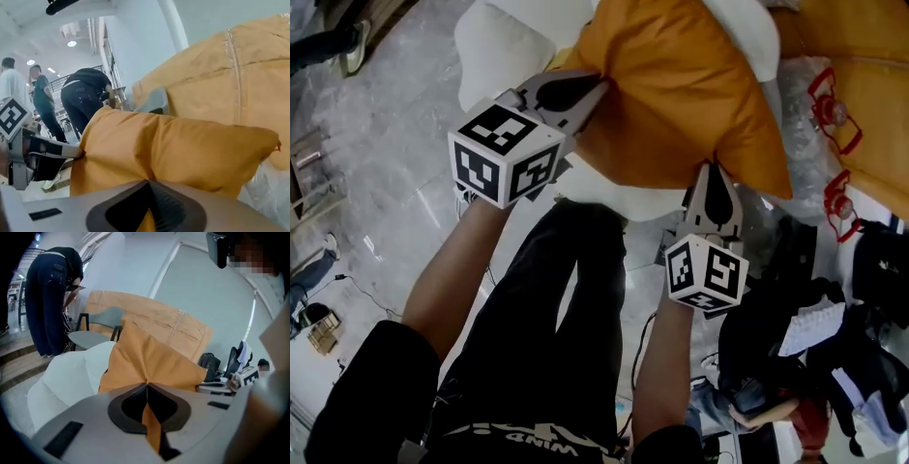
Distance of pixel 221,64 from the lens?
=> ~44.6 centimeters
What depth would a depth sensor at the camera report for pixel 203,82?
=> ~58.6 centimeters
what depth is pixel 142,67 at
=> ~137.6 centimeters
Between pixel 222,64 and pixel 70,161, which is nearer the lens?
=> pixel 222,64
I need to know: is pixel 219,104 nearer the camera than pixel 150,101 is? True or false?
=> true
